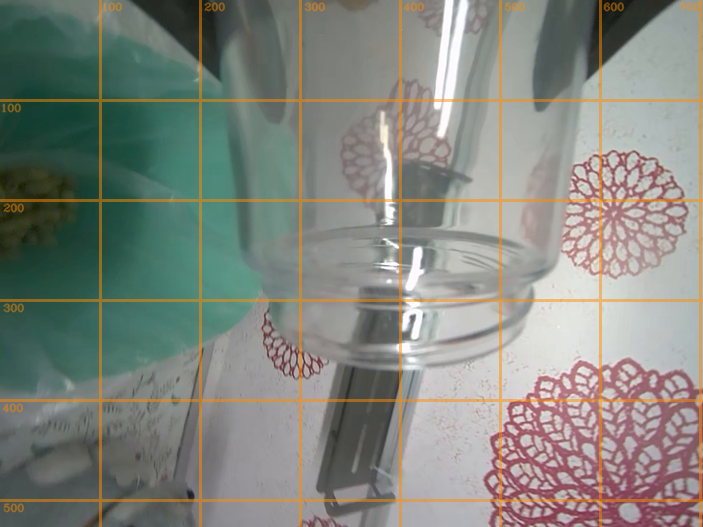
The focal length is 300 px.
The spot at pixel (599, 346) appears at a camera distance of 37 cm.
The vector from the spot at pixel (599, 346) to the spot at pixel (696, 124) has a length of 32 cm.
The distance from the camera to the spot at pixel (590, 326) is 38 cm.
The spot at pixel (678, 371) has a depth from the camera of 32 cm.
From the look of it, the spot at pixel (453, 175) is 7 cm from the camera.
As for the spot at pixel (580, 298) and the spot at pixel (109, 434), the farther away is the spot at pixel (109, 434).
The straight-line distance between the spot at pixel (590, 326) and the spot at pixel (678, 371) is 11 cm.
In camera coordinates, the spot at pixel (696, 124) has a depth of 33 cm.
